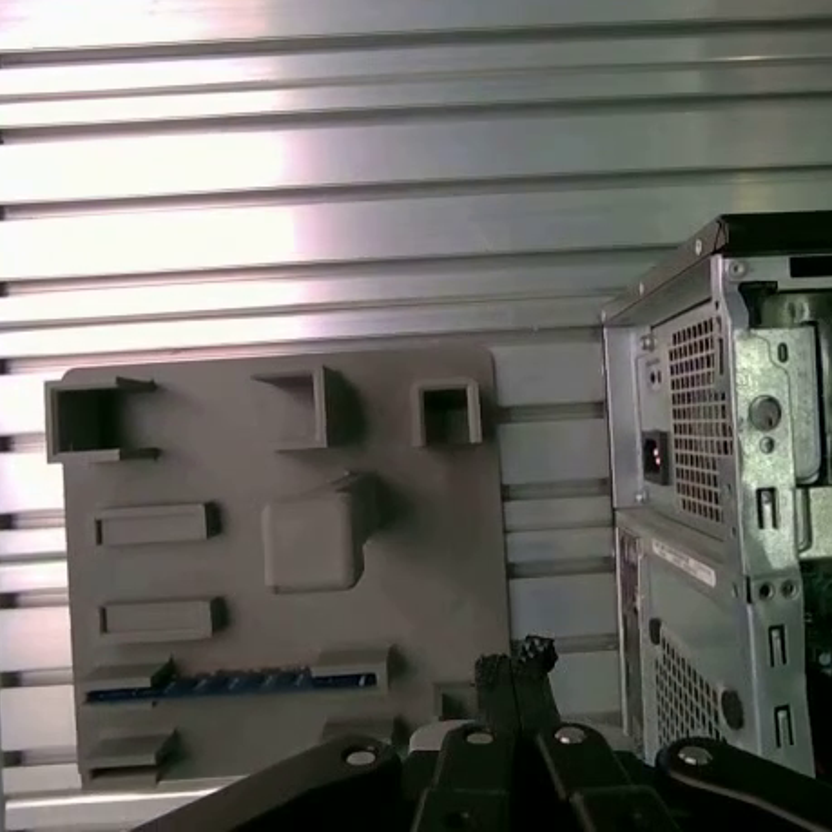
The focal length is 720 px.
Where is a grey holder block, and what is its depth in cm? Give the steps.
Position in the image: (316, 533)
Opposite edges: (318, 488), (326, 590)
Apparent size = √((326 − 318)² + (590 − 488)²) = 102 px
Actual size ≈ 3.1 cm
Distance from the camera = focal length × actual size / apparent size = 720 × 3.1 / 102 = 21.9 cm
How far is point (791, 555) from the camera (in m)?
0.199
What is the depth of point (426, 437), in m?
0.351
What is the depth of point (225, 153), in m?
0.371
